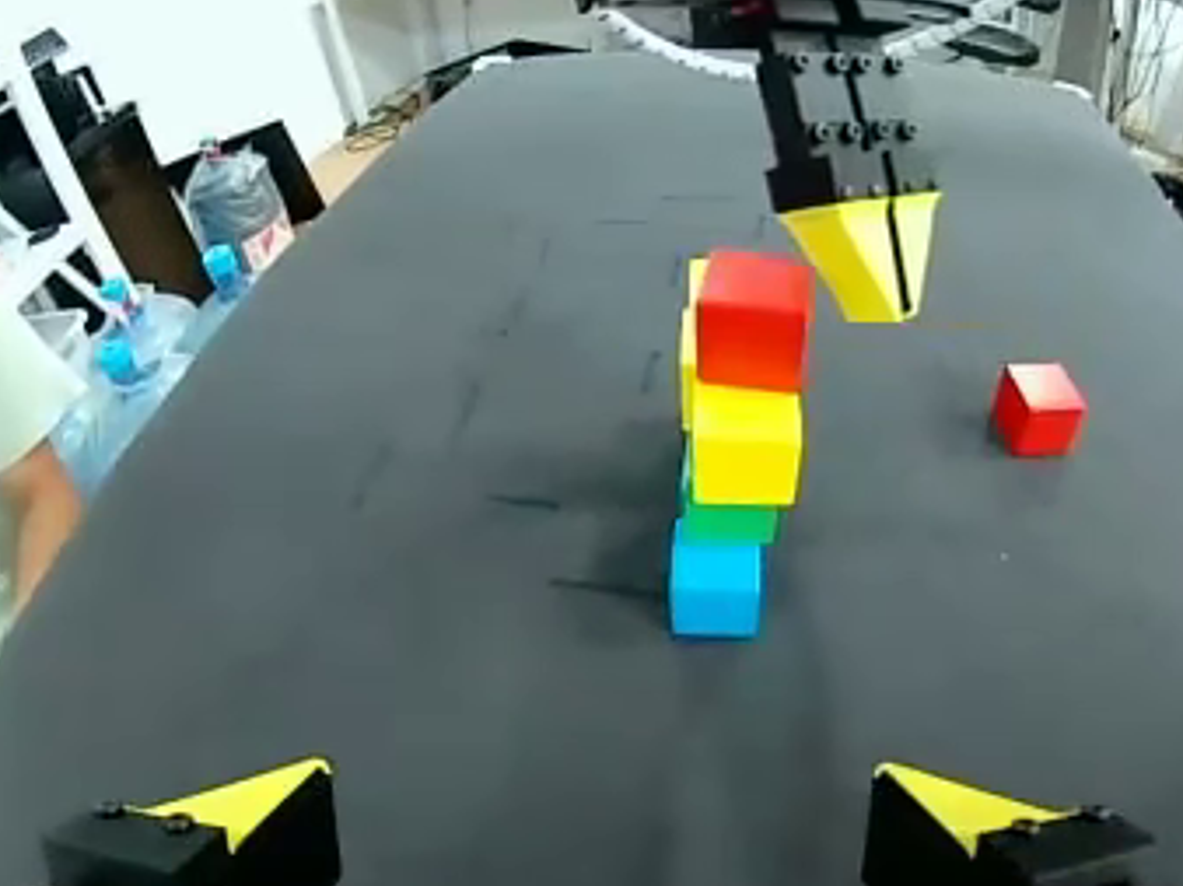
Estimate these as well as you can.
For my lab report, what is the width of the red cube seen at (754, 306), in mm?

approx. 30 mm

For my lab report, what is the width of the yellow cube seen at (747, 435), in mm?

approx. 31 mm

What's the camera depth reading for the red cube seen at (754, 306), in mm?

approx. 190 mm

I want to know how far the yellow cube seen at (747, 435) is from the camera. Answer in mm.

approx. 202 mm

